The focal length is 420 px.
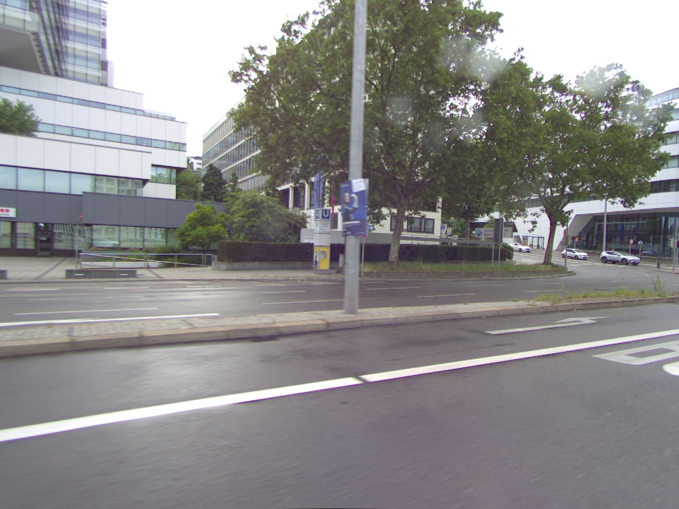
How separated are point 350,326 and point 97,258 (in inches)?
1129

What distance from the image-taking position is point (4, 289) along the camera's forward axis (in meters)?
13.3

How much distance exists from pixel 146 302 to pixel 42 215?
30275 millimetres

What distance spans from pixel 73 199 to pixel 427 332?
3715cm

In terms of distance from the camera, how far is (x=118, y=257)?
103 feet

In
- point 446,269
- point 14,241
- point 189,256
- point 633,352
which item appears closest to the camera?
point 633,352

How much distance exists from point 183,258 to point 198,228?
100.0 inches

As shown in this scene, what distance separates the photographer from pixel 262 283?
1894 centimetres

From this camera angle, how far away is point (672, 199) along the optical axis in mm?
66519

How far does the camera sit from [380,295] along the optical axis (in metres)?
15.0

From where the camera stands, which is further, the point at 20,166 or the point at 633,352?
the point at 20,166

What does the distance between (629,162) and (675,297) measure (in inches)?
1026

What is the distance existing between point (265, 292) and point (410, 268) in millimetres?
12783

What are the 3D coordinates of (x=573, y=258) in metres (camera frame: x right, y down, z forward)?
(34.69, 0.51, 62.40)

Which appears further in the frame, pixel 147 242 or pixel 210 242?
pixel 210 242

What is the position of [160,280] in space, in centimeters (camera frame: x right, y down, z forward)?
(-810, 113, 1879)

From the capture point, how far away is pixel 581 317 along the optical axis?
10.2 meters

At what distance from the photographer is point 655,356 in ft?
20.5

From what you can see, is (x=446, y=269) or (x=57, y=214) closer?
(x=446, y=269)

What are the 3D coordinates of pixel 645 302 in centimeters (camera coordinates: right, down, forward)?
(1016, 153, 1394)

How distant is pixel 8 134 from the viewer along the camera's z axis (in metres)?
32.6

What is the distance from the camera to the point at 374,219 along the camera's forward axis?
2447 centimetres

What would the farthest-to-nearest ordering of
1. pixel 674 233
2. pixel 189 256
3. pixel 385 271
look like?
pixel 674 233
pixel 189 256
pixel 385 271
